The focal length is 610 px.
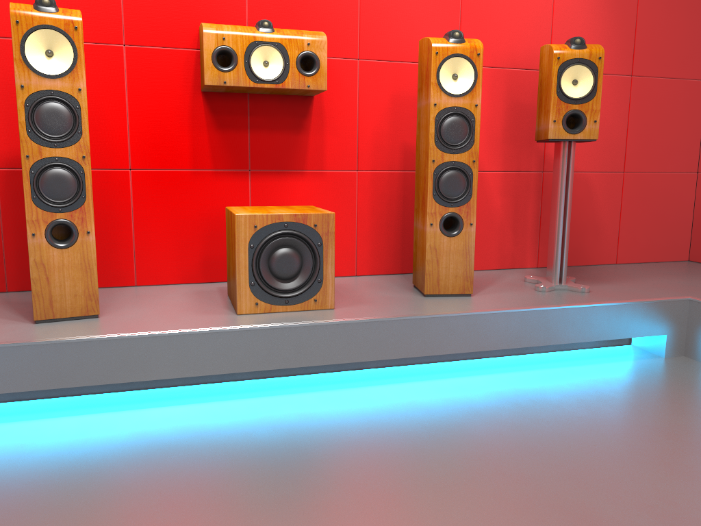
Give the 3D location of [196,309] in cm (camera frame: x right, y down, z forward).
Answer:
(-57, 17, 224)

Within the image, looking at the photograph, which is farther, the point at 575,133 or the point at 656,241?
the point at 656,241

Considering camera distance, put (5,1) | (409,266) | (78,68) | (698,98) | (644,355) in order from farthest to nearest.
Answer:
(698,98), (409,266), (644,355), (5,1), (78,68)

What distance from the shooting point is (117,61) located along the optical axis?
8.11 feet

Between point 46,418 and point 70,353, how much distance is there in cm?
22

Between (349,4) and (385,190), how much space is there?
0.85m

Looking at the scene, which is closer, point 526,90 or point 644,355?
point 644,355

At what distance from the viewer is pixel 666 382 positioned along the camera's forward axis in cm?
224

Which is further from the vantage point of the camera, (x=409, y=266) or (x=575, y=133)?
(x=409, y=266)

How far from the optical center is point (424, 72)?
2.44 metres

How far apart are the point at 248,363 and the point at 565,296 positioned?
4.42 ft

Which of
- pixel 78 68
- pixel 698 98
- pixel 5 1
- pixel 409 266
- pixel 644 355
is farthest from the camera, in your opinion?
pixel 698 98

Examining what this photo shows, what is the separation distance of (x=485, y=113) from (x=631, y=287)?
1064 millimetres

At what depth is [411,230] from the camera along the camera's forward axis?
2961 mm

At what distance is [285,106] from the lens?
8.83 feet

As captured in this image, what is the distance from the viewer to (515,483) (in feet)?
5.00

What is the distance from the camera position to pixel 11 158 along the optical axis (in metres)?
2.42

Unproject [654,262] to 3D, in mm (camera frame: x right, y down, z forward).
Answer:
(1709, -2, 3417)

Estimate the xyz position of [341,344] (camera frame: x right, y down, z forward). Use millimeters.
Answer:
(-30, 280, 2098)

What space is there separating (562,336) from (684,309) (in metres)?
0.59

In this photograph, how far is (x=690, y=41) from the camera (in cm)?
325

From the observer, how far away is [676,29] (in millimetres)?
3213

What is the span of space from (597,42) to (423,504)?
2609mm
